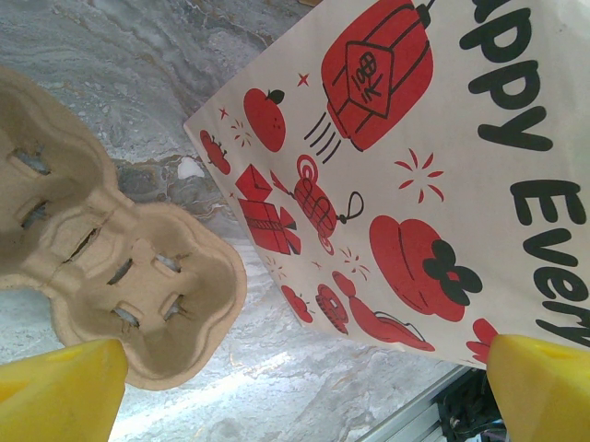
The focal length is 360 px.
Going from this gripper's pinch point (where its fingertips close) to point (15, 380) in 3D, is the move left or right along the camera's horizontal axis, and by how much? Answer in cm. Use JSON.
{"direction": "left", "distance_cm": 5.7}

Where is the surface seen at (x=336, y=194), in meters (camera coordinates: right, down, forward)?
(0.021, -0.015, 0.205)

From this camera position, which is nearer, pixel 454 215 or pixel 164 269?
pixel 454 215

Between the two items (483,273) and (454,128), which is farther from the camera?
(483,273)

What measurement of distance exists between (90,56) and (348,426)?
0.397 metres

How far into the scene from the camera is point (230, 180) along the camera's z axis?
285 millimetres

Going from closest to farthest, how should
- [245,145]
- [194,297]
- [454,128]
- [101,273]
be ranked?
1. [454,128]
2. [101,273]
3. [245,145]
4. [194,297]

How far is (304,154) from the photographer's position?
0.208 m

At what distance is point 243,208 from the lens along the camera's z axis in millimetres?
294

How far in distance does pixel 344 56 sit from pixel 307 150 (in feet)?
0.191

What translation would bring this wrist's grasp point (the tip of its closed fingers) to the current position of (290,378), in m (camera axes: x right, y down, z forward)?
(-0.009, 0.108, 0.235)

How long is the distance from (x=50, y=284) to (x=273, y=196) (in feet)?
0.468

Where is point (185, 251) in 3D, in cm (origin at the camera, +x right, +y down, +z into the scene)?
(-8.0, 2.1, 25.3)

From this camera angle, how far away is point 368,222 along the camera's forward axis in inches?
7.75

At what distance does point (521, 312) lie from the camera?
15.7 centimetres

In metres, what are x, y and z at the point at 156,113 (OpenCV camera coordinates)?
(-0.112, -0.084, 0.281)

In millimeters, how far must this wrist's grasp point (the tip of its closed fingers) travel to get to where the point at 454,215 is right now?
98

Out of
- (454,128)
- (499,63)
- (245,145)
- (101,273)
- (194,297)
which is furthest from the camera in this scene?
(194,297)

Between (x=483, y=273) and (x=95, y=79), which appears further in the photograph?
(x=95, y=79)

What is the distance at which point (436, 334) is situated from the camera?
20.5cm

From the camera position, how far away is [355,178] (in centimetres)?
18.8

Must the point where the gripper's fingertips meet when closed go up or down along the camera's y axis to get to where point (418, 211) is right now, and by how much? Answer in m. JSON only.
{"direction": "up", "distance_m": 0.040}

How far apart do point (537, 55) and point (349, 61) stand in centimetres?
7.3

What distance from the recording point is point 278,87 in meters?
0.195

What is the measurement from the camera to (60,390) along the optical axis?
0.231 feet

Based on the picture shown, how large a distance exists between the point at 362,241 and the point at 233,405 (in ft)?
0.618

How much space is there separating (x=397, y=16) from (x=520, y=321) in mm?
139
